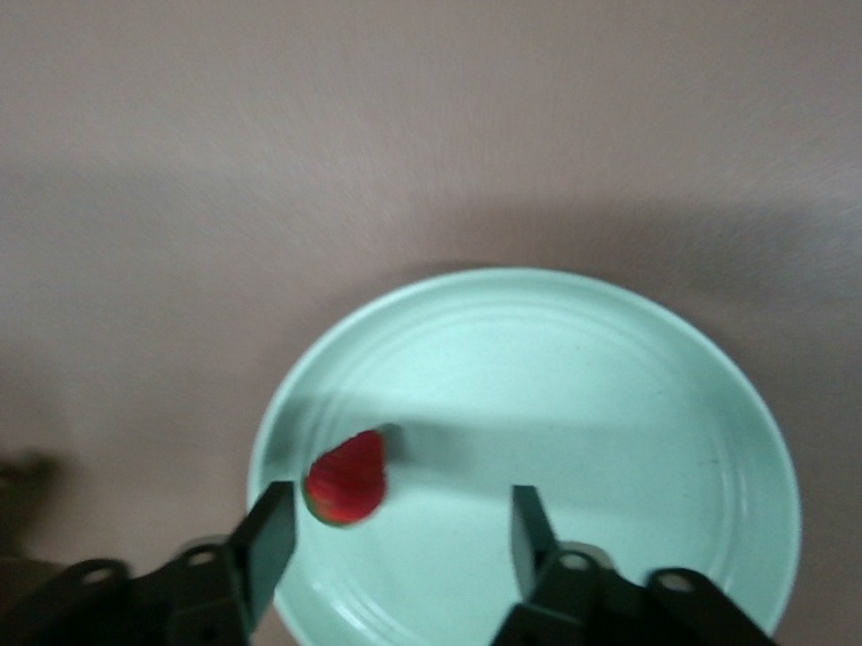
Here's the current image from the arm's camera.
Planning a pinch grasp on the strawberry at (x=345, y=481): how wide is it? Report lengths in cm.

3.3 cm.

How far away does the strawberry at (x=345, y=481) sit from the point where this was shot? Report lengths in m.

0.182 m.

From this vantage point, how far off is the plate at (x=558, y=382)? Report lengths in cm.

20.0 cm.

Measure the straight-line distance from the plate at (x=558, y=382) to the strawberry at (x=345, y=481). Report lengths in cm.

8.7 cm.

